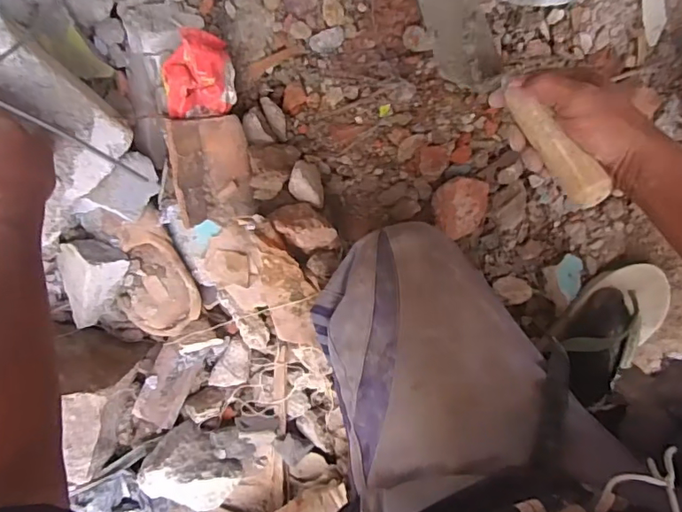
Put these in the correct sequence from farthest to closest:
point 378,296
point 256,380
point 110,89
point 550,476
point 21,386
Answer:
1. point 256,380
2. point 110,89
3. point 378,296
4. point 550,476
5. point 21,386

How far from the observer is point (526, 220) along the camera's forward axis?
0.651 metres

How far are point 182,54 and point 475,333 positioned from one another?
1.337 ft

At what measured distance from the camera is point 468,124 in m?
0.619

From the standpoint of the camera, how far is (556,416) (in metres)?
0.461

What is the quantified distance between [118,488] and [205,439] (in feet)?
0.402

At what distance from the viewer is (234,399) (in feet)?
2.249

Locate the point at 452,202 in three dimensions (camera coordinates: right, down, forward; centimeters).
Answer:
(13.1, -6.3, 61.6)

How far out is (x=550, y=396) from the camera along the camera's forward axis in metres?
0.475

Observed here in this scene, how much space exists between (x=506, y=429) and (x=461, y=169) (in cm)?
31.0

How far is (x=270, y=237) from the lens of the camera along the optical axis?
59.2 centimetres

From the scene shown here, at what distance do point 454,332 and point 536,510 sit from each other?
0.172m

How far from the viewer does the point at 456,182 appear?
0.613m

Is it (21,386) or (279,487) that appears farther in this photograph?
(279,487)

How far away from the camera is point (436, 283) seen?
0.515 m

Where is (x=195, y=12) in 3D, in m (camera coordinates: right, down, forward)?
(-0.158, -0.263, 0.568)

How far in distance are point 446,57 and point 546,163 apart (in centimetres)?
13.6

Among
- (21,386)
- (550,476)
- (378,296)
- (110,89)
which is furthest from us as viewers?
(110,89)

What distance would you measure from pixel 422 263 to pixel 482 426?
0.162 m

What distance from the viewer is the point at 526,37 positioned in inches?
23.50

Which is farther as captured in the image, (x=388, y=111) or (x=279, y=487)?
(x=279, y=487)

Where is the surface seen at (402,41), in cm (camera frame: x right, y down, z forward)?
(7.4, -25.7, 62.6)

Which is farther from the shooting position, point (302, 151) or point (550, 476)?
point (302, 151)
